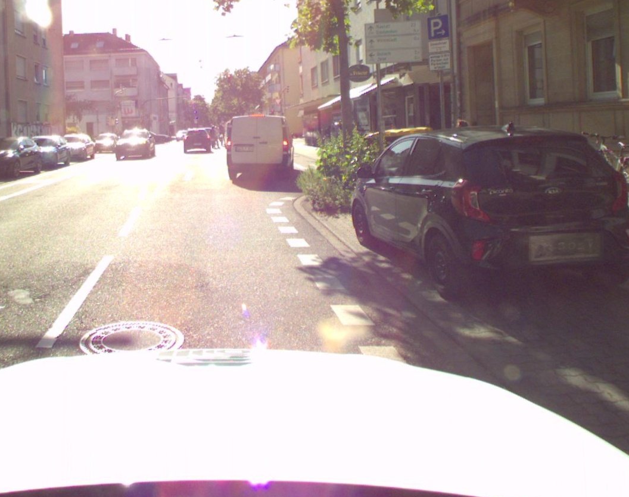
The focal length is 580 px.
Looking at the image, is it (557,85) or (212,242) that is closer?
(212,242)

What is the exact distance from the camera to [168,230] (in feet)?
28.9

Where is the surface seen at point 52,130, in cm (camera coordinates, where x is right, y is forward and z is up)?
(-1932, 3906, 824)

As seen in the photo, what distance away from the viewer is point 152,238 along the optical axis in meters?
8.04

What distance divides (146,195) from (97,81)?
67.2m

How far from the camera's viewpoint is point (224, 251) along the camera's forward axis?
24.3ft

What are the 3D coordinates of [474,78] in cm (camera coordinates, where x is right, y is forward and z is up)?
(440, 1712, 481)

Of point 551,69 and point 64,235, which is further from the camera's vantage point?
point 551,69

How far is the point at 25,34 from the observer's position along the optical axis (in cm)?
3244

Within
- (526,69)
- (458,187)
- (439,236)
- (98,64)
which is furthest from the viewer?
(98,64)

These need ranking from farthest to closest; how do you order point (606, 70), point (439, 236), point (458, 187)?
1. point (606, 70)
2. point (439, 236)
3. point (458, 187)

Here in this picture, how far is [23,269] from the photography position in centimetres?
624

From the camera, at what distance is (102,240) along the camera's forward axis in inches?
311

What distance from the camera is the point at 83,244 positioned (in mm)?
7631

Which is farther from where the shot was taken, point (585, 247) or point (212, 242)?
point (212, 242)

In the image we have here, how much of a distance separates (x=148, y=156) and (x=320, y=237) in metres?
25.2

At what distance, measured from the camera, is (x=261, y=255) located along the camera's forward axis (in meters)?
7.18

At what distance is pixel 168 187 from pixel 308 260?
9134 millimetres

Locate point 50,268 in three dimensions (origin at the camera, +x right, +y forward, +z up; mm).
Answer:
(-3048, 6341, -269)

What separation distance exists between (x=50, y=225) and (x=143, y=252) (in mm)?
3013

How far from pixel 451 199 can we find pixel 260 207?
6378mm

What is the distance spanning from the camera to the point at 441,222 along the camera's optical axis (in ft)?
17.8

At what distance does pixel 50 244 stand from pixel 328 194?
5460 millimetres
